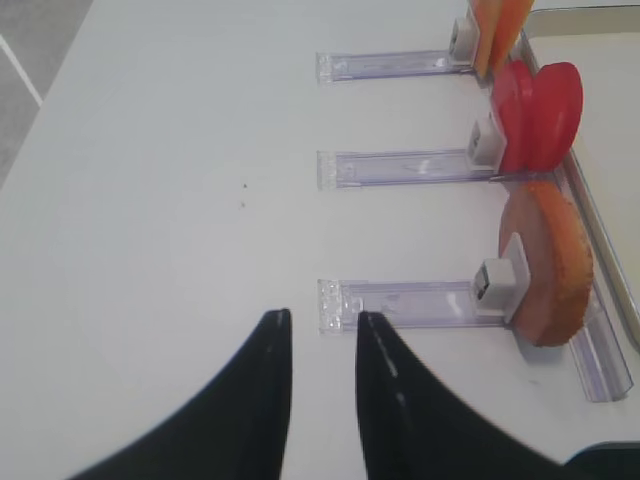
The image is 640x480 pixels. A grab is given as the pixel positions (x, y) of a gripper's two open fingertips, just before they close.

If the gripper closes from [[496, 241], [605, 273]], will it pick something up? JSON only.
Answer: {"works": true}

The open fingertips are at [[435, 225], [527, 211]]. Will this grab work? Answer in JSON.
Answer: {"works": false, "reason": "finger_hits_object"}

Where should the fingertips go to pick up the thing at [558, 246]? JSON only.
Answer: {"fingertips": [[487, 255], [601, 240]]}

